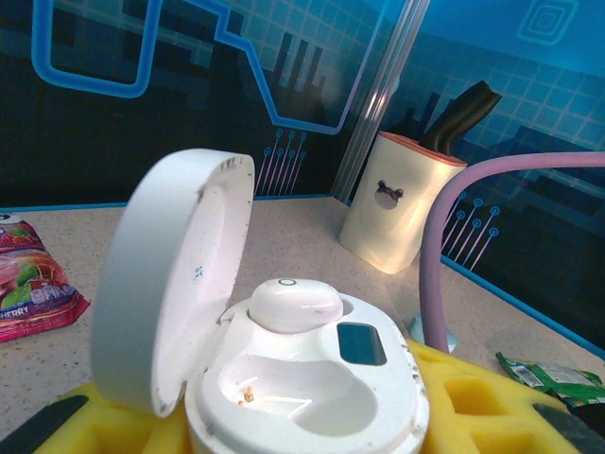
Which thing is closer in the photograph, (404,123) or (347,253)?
(347,253)

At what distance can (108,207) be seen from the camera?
20.44 inches

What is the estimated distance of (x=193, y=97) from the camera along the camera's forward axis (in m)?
0.554

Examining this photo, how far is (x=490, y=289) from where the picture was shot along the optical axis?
74.1 centimetres

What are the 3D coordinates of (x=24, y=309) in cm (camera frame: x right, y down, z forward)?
(-21.1, 6.3, 27.6)

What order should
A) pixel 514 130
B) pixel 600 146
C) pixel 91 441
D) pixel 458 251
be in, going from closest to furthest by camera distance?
pixel 91 441 → pixel 600 146 → pixel 514 130 → pixel 458 251

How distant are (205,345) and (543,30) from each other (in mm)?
839

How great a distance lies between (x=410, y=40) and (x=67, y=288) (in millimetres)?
812

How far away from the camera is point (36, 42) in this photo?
39.2 centimetres

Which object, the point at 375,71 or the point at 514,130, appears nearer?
the point at 514,130

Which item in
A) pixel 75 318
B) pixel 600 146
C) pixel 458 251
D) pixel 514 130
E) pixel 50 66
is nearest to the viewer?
pixel 75 318

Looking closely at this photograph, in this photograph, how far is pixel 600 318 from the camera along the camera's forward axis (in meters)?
0.649

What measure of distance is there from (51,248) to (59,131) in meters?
0.158

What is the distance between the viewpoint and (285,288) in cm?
7.8

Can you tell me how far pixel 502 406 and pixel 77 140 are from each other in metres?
0.539

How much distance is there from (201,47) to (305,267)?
0.349 m

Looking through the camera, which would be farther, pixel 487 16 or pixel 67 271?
pixel 487 16

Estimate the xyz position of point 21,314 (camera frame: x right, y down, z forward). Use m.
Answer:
(-0.211, 0.066, 0.273)

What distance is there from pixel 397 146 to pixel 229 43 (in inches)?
11.72

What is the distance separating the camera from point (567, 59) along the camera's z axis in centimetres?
64.4

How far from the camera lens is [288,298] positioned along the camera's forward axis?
0.076m

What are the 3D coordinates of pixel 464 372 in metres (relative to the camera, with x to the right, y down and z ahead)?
(0.031, 0.028, 0.070)

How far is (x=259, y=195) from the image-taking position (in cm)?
76.7
